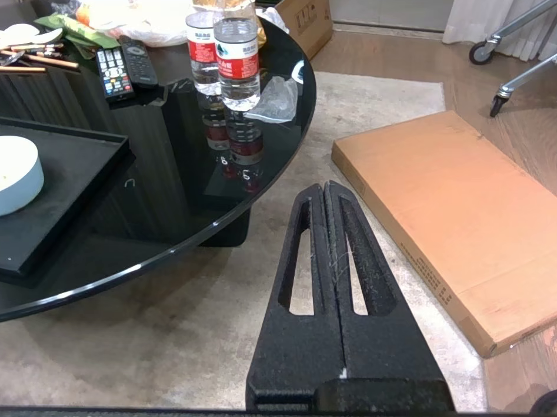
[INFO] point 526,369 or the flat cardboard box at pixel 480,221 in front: Point 526,369.
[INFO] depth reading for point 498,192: 1.05m.
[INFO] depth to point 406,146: 1.18m.
